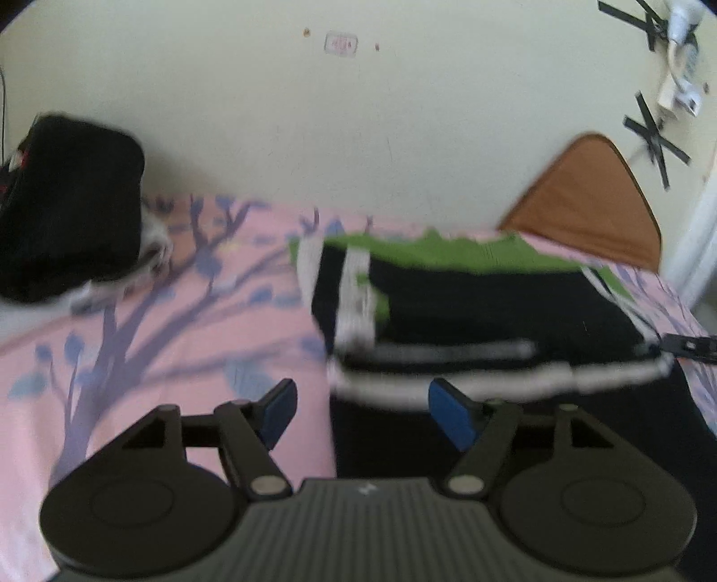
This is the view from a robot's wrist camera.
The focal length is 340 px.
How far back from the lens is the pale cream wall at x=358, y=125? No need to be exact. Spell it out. Three hundred forty-two millimetres
